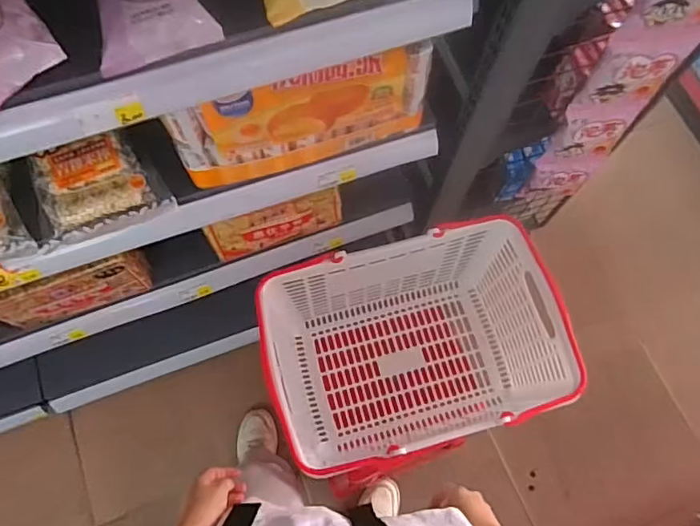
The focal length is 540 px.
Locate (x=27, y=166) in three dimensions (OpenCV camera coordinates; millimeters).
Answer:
(-401, -120, 672)

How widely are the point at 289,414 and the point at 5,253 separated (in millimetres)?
410

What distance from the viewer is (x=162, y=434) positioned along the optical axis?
1346 millimetres

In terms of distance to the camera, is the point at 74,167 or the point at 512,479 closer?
the point at 74,167

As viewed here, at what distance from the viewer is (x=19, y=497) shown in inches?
47.73

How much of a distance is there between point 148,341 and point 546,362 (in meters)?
0.921

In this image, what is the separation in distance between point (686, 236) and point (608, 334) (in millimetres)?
363

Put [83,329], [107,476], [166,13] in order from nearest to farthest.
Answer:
[166,13] < [83,329] < [107,476]

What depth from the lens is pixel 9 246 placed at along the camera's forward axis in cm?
65.4

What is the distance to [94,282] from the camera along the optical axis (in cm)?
83.9

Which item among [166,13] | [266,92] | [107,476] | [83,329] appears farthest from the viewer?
[107,476]

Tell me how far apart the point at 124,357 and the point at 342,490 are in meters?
0.595

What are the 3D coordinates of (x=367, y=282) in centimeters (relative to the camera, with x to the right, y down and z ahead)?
(3.0, 3.4, 94.4)

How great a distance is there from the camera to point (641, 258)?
1.486 metres

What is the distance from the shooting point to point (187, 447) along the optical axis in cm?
136.6

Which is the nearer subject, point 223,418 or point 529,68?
point 529,68

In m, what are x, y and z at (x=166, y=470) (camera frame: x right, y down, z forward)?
(-0.454, 0.514, 1.340)

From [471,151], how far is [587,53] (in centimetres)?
20.5

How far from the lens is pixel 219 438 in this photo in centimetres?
138.8

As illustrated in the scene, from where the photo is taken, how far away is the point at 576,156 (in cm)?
83.9

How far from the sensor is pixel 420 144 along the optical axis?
770mm

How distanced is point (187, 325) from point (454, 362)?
69.9cm

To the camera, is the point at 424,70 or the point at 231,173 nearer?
the point at 424,70
